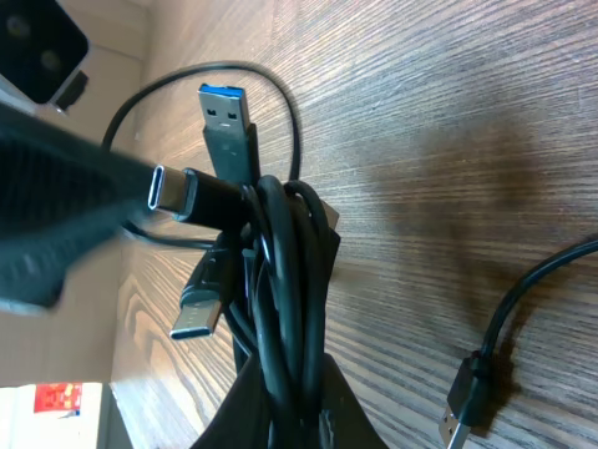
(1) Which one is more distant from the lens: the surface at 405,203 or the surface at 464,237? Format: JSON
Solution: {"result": "surface at 405,203"}
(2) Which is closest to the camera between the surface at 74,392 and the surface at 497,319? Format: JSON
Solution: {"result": "surface at 497,319"}
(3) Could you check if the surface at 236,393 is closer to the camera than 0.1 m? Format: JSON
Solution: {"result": true}
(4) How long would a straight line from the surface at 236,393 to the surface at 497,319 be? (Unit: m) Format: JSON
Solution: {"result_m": 0.10}
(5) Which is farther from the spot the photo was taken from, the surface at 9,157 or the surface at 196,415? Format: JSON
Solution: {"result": "surface at 196,415"}
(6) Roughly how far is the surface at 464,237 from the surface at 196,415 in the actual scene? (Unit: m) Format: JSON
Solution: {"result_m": 0.32}
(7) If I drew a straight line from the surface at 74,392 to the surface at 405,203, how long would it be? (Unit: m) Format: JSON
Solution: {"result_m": 2.51}
